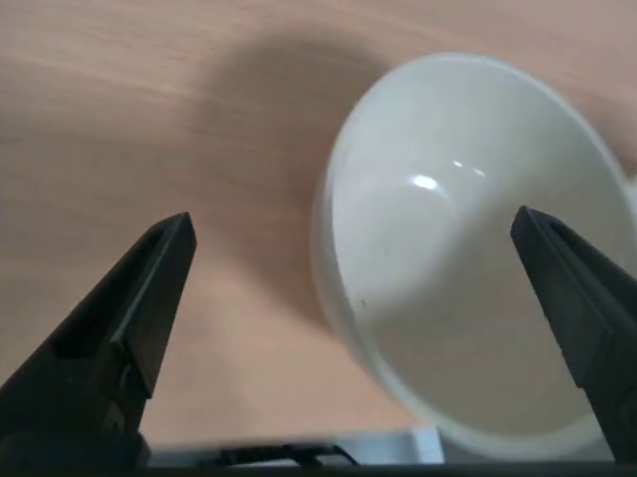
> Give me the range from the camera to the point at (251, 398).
About 7.0 inches
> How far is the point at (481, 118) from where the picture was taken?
About 7.2 inches
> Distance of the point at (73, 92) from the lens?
About 7.1 inches
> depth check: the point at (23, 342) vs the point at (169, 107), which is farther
The point at (169, 107)
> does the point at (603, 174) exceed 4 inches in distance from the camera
Yes
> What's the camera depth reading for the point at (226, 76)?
About 8.0 inches
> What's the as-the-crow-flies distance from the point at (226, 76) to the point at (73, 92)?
About 2.5 inches
